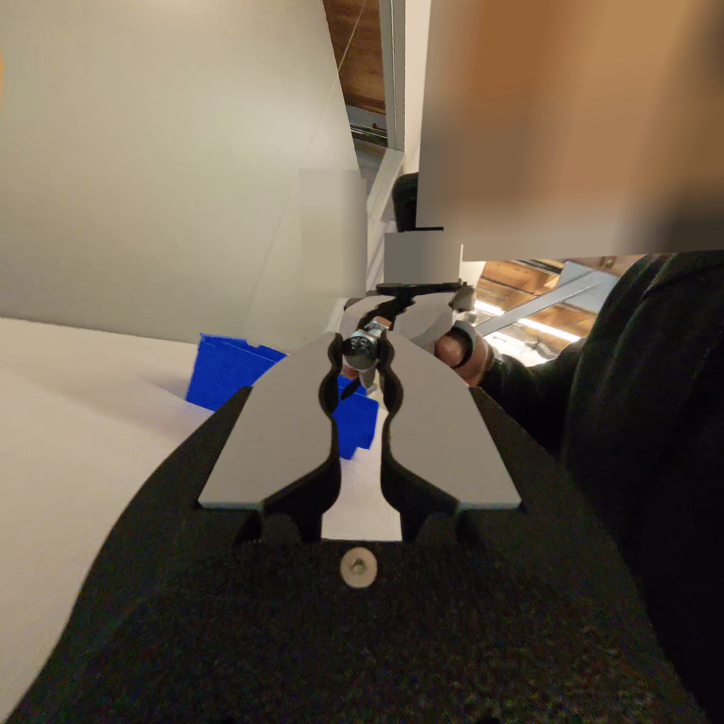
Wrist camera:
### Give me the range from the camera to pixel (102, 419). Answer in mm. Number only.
303

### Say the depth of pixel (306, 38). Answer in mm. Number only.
925

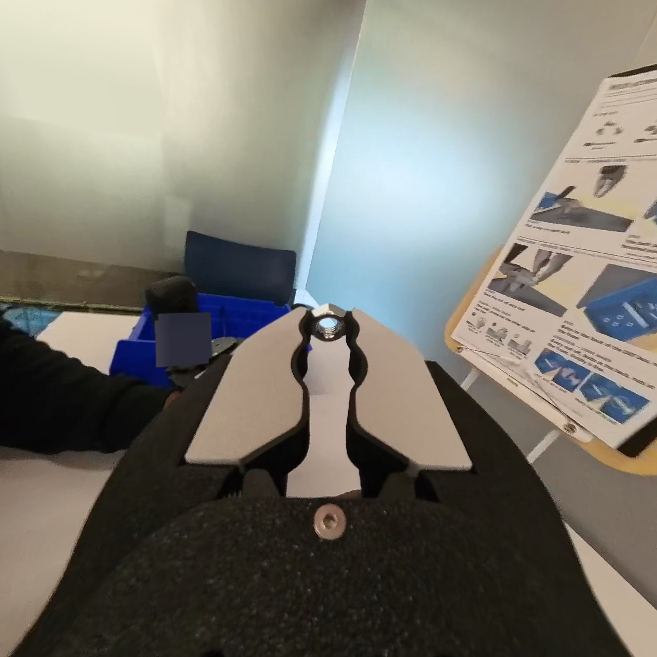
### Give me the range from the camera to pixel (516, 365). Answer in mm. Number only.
418

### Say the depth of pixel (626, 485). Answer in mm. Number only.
358

